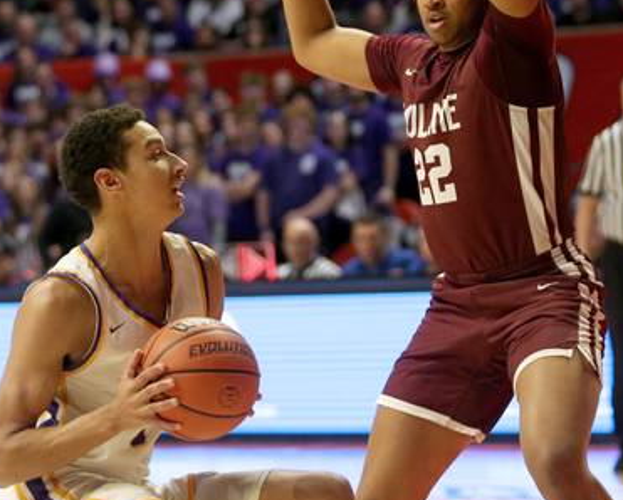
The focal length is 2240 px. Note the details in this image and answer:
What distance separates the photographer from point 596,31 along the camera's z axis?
740 inches

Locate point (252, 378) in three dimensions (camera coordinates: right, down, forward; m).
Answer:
(-0.13, 0.28, 4.87)

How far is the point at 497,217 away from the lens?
18.1ft

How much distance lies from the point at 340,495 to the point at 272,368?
383 inches

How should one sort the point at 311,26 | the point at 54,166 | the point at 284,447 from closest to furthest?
the point at 311,26, the point at 284,447, the point at 54,166

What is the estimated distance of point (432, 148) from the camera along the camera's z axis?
219 inches

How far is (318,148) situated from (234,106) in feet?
6.66

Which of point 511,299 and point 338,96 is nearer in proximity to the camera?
point 511,299

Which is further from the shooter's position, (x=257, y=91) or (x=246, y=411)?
(x=257, y=91)

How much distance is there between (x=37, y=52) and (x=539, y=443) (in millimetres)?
16927

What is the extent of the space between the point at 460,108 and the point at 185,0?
17.2m

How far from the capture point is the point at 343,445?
14.3m

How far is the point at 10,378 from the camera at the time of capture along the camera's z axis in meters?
4.75

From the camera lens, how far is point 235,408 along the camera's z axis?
4.81 m

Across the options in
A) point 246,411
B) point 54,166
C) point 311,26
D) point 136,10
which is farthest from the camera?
point 136,10

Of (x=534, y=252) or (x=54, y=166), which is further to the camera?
(x=54, y=166)

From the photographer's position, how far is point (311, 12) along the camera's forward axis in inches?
236

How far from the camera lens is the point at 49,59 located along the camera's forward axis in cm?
2132

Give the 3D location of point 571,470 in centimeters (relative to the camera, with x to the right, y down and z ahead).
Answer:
(60, 51, 518)

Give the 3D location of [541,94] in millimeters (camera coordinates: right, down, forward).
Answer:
(559, -377, 5446)

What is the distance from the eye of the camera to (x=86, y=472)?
16.3 ft

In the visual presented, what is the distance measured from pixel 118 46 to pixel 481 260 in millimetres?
16157

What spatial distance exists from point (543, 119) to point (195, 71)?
13724 millimetres
